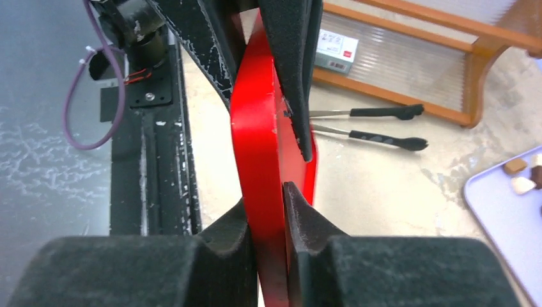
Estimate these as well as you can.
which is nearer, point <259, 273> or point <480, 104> Point <259, 273>.
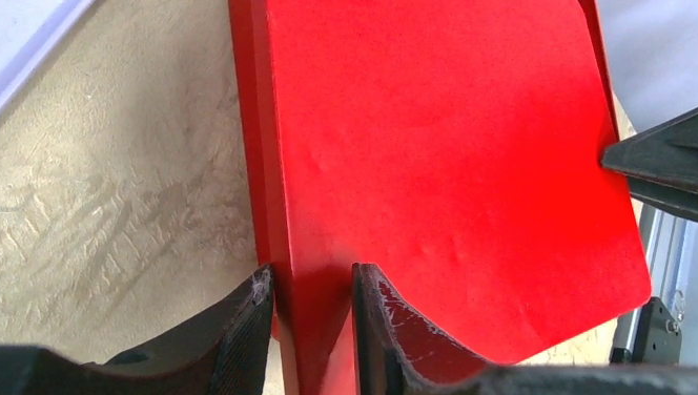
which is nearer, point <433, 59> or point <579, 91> Point <433, 59>.
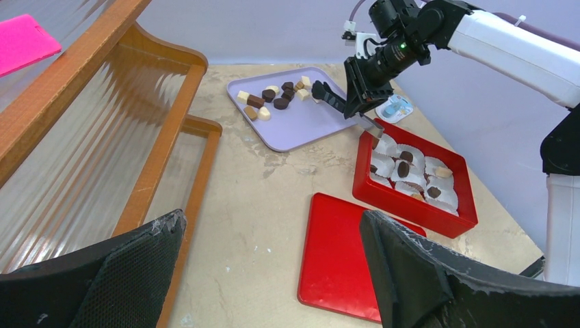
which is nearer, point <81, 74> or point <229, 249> Point <81, 74>.
